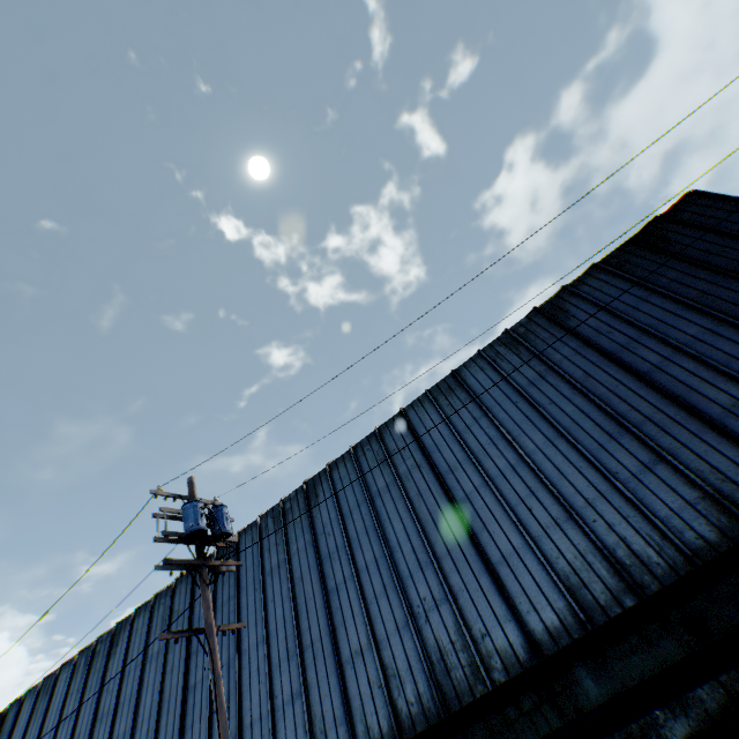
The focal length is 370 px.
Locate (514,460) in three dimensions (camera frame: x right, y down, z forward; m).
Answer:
(4.85, 3.04, 12.38)

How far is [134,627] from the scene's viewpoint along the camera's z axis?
723 inches

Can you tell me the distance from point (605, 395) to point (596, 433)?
138 cm

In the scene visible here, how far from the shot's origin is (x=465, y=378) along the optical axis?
15.6 meters

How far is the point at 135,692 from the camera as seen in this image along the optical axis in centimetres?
1591

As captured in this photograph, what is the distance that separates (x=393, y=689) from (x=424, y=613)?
2.10m

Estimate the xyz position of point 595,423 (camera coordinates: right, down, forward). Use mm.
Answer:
(7088, 1686, 11602)

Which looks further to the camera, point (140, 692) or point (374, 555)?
point (140, 692)

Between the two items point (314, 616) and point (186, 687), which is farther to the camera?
point (186, 687)

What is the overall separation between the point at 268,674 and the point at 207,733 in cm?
295

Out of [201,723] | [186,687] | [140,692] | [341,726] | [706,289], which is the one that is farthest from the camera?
[140,692]

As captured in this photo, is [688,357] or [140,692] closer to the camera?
[688,357]

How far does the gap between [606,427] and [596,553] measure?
3.70 meters

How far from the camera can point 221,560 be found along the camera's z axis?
9.55 metres

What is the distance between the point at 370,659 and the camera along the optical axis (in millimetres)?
11336

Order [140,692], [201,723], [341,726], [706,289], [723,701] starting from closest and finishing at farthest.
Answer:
[723,701]
[341,726]
[706,289]
[201,723]
[140,692]

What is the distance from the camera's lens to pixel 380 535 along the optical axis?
44.2 feet

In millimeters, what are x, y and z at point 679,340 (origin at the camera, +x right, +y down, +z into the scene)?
(9734, -924, 11602)

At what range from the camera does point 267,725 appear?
11945 mm

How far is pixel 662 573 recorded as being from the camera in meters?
8.78

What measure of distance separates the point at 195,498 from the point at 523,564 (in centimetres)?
942

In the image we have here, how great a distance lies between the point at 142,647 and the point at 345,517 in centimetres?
1212

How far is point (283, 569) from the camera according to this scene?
1520 cm
